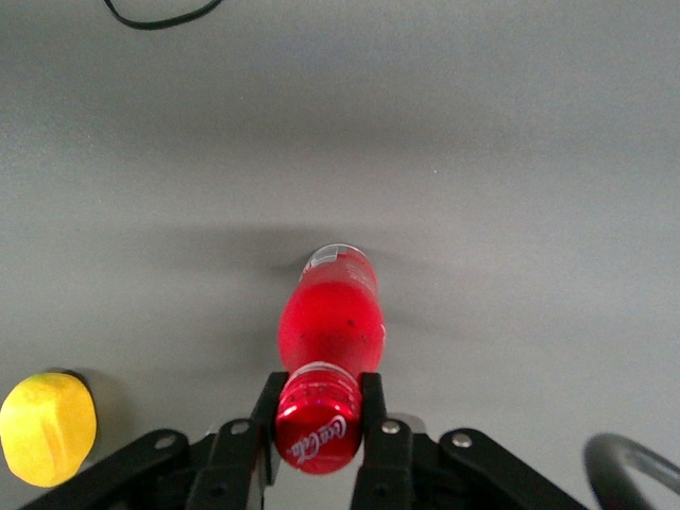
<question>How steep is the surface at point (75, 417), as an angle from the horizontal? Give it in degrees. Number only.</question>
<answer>84</answer>
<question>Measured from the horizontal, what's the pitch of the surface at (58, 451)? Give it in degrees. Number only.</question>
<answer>49</answer>
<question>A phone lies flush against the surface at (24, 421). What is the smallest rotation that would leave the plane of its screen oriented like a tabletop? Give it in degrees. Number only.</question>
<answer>16</answer>
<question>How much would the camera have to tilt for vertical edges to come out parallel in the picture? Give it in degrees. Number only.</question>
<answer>80</answer>
